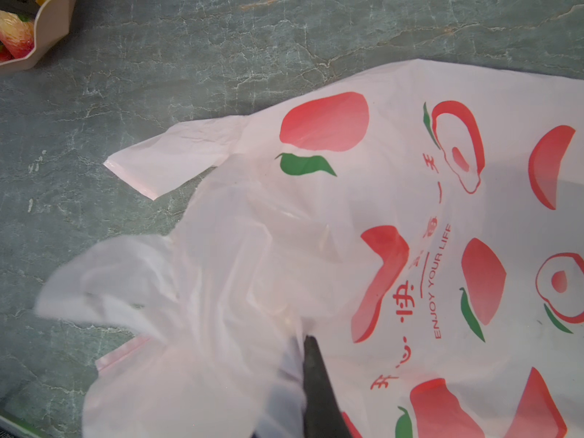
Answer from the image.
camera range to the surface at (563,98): 21cm.
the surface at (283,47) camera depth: 28cm.
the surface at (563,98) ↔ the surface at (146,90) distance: 44cm.
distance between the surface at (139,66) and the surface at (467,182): 40cm.
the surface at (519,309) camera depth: 19cm.
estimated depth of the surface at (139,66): 32cm.
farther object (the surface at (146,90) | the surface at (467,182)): The surface at (146,90).
